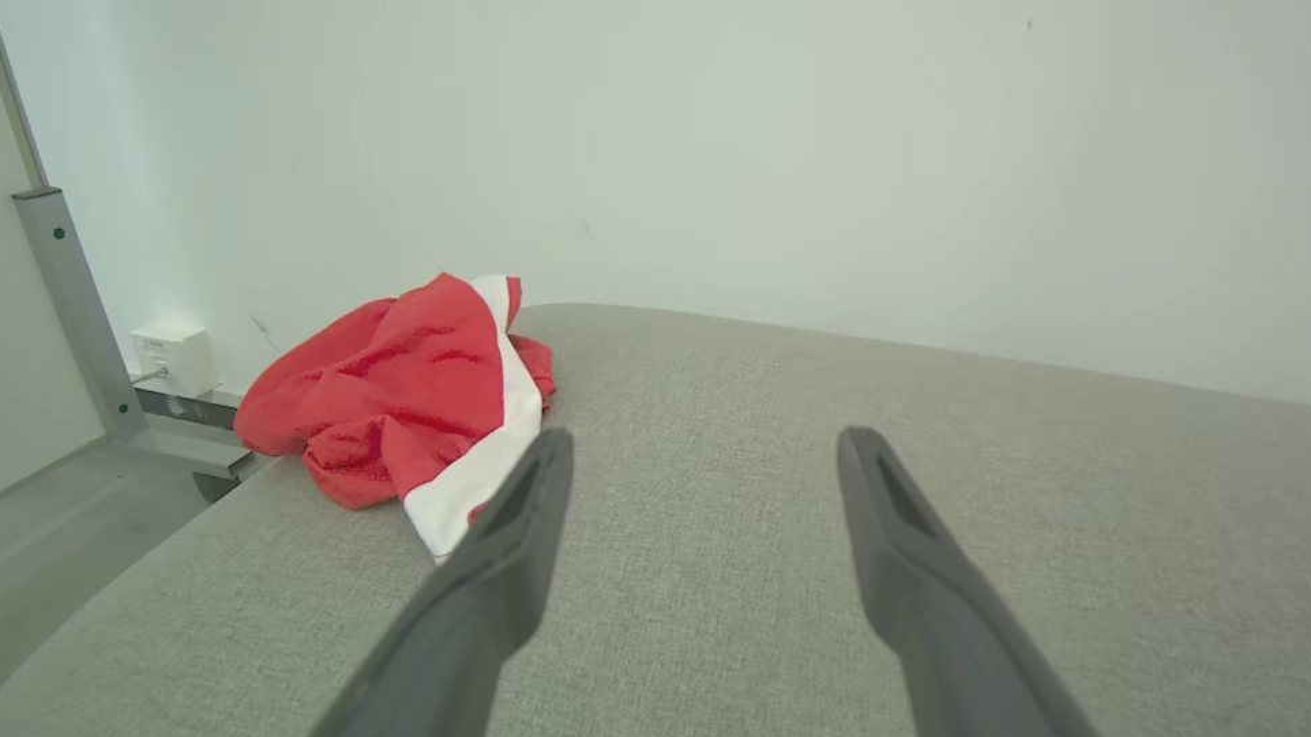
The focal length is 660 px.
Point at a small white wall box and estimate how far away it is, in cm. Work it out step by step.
Pixel: (172, 350)
Edge pixels: (163, 319), (192, 397)
Span in pixels = √((192 − 163)² + (397 − 319)²) = 83 px
Real span ≈ 11.3 cm
Distance = focal length × real span ÷ span in pixels = 660 × 11.3 ÷ 83 = 89.9 cm
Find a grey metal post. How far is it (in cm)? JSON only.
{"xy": [76, 307], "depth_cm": 71.2}
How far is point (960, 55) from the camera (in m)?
0.579
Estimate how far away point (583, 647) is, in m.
0.251
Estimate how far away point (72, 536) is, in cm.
73.4
